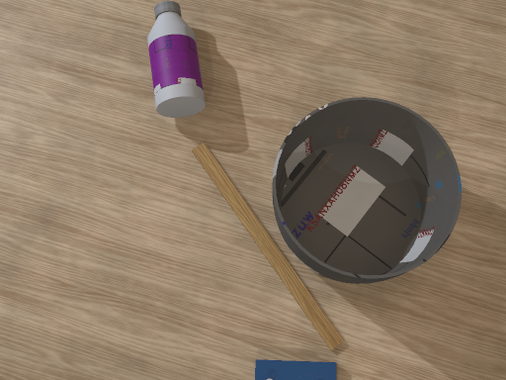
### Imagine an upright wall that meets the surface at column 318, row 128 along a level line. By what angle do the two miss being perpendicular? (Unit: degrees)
Approx. 86 degrees.

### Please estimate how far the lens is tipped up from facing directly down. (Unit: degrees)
Approx. 16 degrees.

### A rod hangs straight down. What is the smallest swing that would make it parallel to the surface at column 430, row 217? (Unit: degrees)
Approx. 8 degrees.

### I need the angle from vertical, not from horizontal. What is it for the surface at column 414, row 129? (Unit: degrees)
Approx. 1 degree.

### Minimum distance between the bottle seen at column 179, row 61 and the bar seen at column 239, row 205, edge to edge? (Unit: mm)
Approx. 36 mm.

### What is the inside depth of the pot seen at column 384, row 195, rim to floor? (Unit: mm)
Approx. 97 mm.

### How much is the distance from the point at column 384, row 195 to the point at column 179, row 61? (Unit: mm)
Approx. 266 mm.

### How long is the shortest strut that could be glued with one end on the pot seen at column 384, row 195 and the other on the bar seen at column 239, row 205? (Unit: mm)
Approx. 11 mm.

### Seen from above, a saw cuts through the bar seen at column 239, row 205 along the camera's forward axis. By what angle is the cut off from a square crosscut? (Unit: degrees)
Approx. 56 degrees.

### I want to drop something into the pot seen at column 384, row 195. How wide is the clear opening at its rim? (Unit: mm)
Approx. 168 mm.

